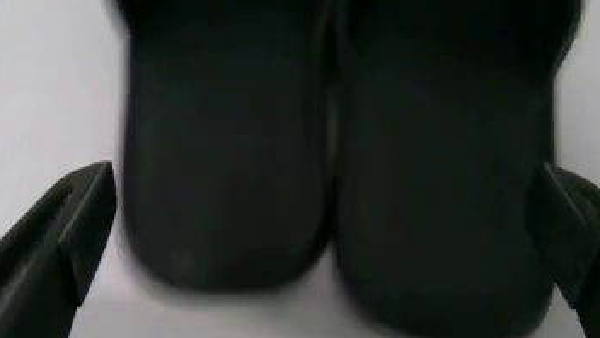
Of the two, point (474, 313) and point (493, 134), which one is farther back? point (493, 134)
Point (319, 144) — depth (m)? 0.229 m
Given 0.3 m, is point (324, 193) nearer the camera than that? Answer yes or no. yes
